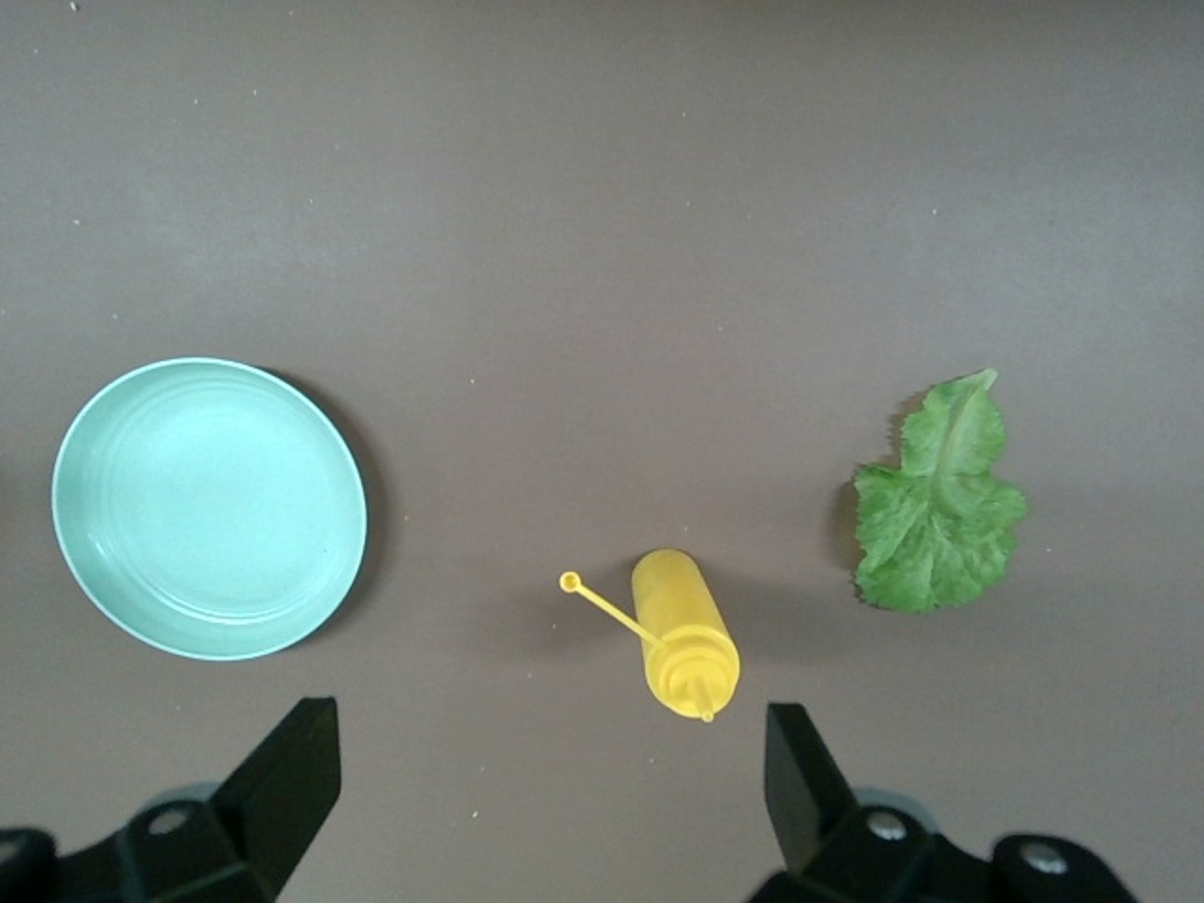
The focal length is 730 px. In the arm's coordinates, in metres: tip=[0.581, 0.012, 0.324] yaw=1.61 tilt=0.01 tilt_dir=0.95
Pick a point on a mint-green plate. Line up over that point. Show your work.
Mint-green plate: pixel (211, 512)
Going straight down, the gripper lands at: (580, 483)
Offset right in the picture ≈ -0.245 m
Offset up in the picture ≈ -0.014 m
Picture right, in the arm's axes = (cos(yaw), sin(yaw)) = (cos(1.61), sin(1.61)) = (-0.039, 0.999)
Picture up, in the arm's axes = (-sin(yaw), cos(yaw)) = (-0.999, -0.039)
Move = offset right · picture right + offset up · picture up = -0.245 · (-0.039, 0.999) + (-0.014) · (-0.999, -0.039) = (0.024, -0.244) m
Goal = tip + move = (0.581, 0.012) + (0.024, -0.244) = (0.605, -0.232) m
Length of the move = √(0.024² + (-0.244)²) = 0.245 m
Lined up before the move (within 0.02 m)? 0.245 ≥ 0.02, so no
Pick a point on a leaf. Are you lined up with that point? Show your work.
Leaf: pixel (937, 518)
Going straight down, the gripper lands at: (580, 483)
Offset right in the picture ≈ 0.237 m
Offset up in the picture ≈ -0.025 m
Picture right, in the arm's axes = (cos(yaw), sin(yaw)) = (cos(1.61), sin(1.61)) = (-0.039, 0.999)
Picture up, in the arm's axes = (-sin(yaw), cos(yaw)) = (-0.999, -0.039)
Move = offset right · picture right + offset up · picture up = 0.237 · (-0.039, 0.999) + (-0.025) · (-0.999, -0.039) = (0.016, 0.238) m
Goal = tip + move = (0.581, 0.012) + (0.016, 0.238) = (0.597, 0.250) m
Length of the move = √(0.016² + 0.238²) = 0.239 m
Lined up (within 0.02 m)? 0.239 ≥ 0.02, so no
